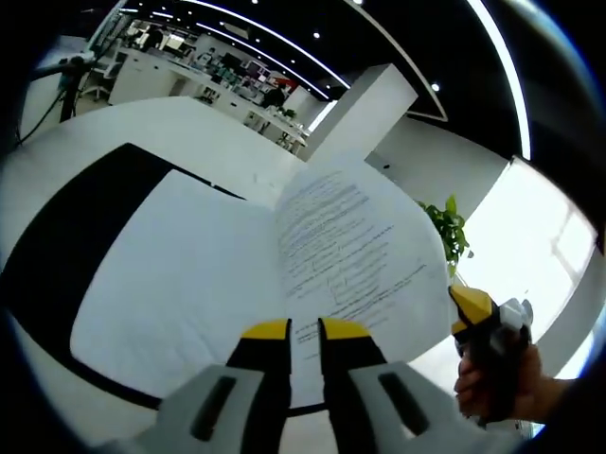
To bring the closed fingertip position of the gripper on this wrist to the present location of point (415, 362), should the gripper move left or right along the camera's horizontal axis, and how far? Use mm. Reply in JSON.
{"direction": "right", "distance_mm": 207}

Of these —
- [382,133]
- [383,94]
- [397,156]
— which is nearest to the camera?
[383,94]

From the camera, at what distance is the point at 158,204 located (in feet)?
0.633

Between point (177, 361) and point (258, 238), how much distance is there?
0.192m

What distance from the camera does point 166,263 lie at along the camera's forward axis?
151mm

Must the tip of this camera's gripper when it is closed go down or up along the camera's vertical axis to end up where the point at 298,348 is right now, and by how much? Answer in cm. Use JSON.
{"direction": "down", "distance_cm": 5.8}

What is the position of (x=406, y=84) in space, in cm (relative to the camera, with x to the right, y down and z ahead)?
(156.6, -219.0, 219.2)

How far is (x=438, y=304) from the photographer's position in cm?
11.9

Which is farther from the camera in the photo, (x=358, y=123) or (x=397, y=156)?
(x=397, y=156)

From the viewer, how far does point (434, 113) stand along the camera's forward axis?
2661 millimetres

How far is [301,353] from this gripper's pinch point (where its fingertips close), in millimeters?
77

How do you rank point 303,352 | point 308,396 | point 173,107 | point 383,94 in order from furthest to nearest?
point 383,94, point 173,107, point 303,352, point 308,396

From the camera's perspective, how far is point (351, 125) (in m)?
2.524

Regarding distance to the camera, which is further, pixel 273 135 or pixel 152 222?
pixel 273 135

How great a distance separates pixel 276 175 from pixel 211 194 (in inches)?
11.86

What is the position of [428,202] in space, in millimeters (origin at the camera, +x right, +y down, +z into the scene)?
(1730, -333, 2401)

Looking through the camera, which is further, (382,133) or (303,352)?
(382,133)

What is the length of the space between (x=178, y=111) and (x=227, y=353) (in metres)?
0.679

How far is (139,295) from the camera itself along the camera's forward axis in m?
0.111

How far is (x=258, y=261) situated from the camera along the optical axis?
233mm

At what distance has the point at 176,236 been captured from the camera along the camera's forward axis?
0.596ft

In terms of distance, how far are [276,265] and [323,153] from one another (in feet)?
8.935

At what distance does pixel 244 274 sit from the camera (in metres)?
0.206

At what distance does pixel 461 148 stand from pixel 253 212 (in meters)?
3.392

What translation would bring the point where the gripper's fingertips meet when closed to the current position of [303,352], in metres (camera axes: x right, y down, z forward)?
(-0.005, 0.061, 0.046)

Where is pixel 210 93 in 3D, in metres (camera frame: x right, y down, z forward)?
(-2.424, -3.432, 3.851)

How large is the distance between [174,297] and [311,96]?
694.4 centimetres
